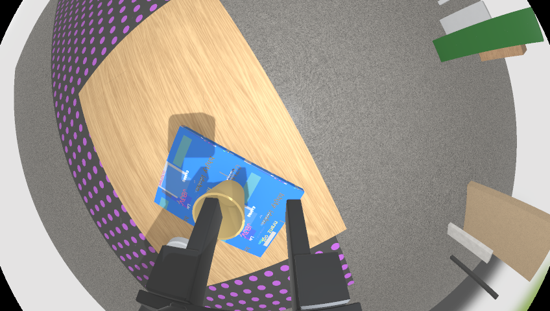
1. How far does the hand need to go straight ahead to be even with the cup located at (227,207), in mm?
146 mm
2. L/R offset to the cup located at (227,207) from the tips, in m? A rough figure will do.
Left by 0.07 m
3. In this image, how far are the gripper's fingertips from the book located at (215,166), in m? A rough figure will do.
0.21 m
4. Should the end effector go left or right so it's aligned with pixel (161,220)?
Left
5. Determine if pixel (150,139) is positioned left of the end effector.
Yes
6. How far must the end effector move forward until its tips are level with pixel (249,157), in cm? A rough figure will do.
20 cm
